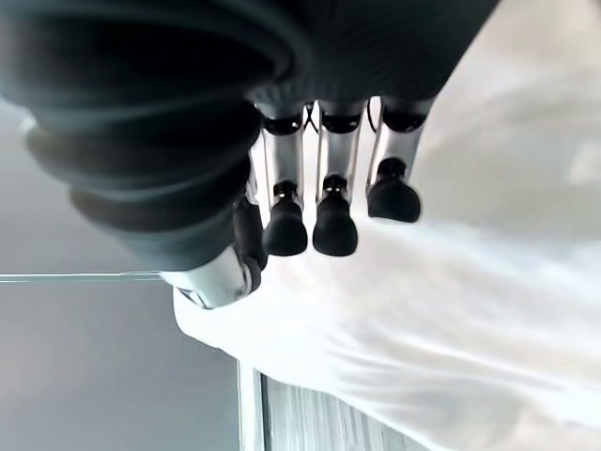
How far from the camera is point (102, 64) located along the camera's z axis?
4.5cm

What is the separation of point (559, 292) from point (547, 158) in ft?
0.305

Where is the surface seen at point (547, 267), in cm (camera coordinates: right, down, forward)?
(18.3, 1.9, 21.0)

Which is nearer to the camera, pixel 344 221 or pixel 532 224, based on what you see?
pixel 344 221

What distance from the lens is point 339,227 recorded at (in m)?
0.129

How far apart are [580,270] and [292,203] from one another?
0.205 m

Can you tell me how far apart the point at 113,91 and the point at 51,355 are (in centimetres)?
106.4

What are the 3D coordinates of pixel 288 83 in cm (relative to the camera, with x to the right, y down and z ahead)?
(0.1, -3.7, 7.1)

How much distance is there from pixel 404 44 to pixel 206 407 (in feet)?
3.410

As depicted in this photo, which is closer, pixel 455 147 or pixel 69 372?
pixel 455 147

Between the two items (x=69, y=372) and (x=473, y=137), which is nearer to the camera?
(x=473, y=137)

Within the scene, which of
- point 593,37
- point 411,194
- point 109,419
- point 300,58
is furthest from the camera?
point 109,419

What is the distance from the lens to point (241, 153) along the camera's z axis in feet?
0.220

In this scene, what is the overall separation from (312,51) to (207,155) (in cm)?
3.1

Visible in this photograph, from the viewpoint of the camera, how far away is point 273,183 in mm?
140

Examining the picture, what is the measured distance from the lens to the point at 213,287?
9.5 cm

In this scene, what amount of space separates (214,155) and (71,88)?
0.025 m

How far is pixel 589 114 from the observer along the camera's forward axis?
0.610ft

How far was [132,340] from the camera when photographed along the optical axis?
2.948 feet

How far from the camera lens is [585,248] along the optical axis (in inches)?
7.64

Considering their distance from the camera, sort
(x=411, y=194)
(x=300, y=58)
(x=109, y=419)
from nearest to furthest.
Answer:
(x=300, y=58), (x=411, y=194), (x=109, y=419)

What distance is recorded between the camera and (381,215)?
0.124 meters

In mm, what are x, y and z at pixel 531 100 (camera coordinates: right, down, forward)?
(158, -90, 192)
